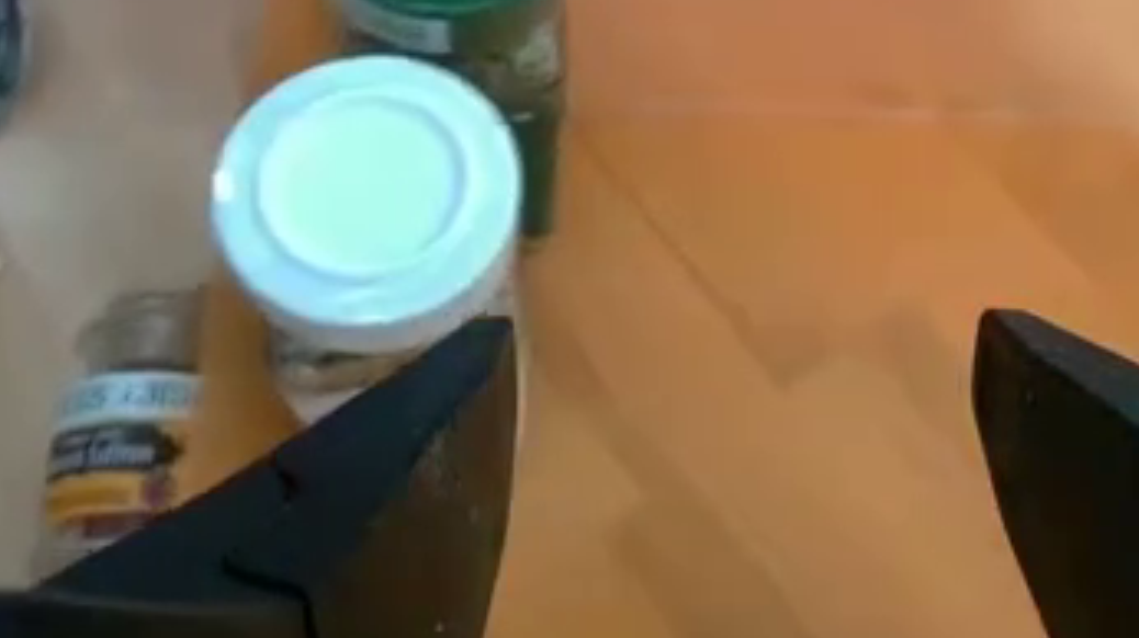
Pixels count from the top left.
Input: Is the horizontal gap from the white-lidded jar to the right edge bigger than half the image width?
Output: yes
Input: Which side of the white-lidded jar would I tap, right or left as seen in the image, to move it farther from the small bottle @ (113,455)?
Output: left
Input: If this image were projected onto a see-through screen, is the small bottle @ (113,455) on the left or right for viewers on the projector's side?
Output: left
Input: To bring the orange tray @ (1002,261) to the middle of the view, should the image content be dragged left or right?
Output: left
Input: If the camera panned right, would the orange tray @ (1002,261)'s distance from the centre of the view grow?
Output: no
